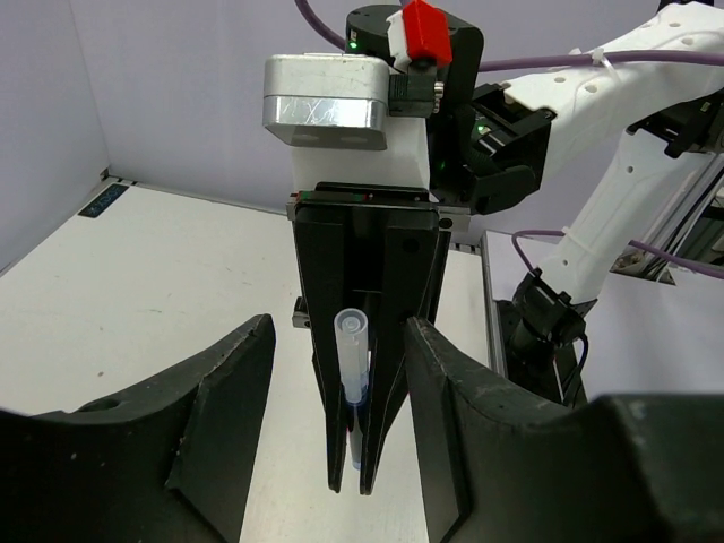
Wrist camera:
Query: How far from pixel (x=638, y=348) is pixel (x=522, y=167) (centimeters)? Leave out the unit.
Result: 55.5
Query: How far is pixel (x=682, y=96) to pixel (x=160, y=238) (centimeters)? Leave out the unit.
Result: 69.7
Query: What is the distance between the camera and pixel (x=160, y=238) (centimeters)? Leave out the unit.
Result: 72.9
Query: Pixel (x=533, y=66) or pixel (x=638, y=348), farther from camera?
Result: pixel (x=638, y=348)
Query: which is deeper pixel (x=144, y=50) or pixel (x=522, y=167)
Result: pixel (x=144, y=50)
